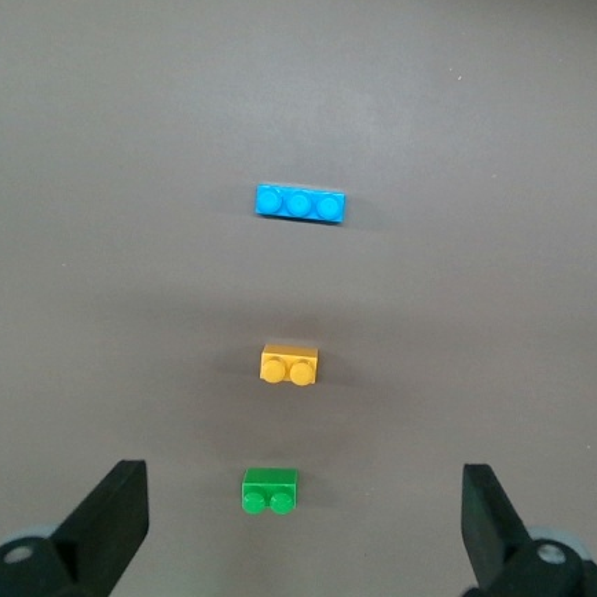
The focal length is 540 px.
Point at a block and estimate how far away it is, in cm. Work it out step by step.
Location: (279, 201)
Edge pixels: (256, 198), (345, 209)
Size in the image = sqrt((345 - 256)**2 + (209 - 198)**2) = 90 px
Actual size ~ 9.5 cm
Distance from the camera = focal length * actual size / size in the image = 540 * 9.5 / 90 = 57.0 cm
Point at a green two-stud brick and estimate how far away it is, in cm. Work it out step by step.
Location: (268, 487)
Edge pixels: (242, 491), (296, 491)
Size in the image = 296 - 242 = 54 px
Actual size ~ 6.3 cm
Distance from the camera = focal length * actual size / size in the image = 540 * 6.3 / 54 = 63.0 cm
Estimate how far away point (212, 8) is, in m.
0.578
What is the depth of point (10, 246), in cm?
60.9
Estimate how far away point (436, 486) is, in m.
0.672
